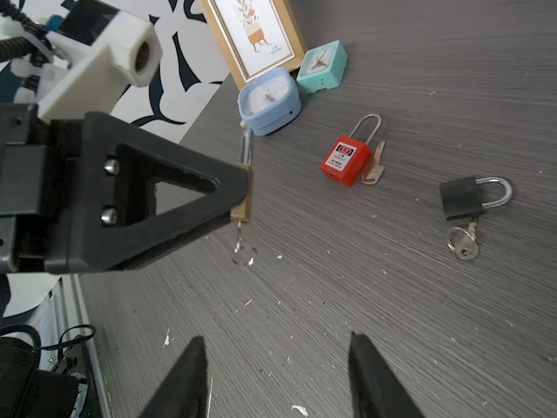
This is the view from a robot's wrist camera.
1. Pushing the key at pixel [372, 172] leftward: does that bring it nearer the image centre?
yes
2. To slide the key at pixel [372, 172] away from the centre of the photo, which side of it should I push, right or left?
left
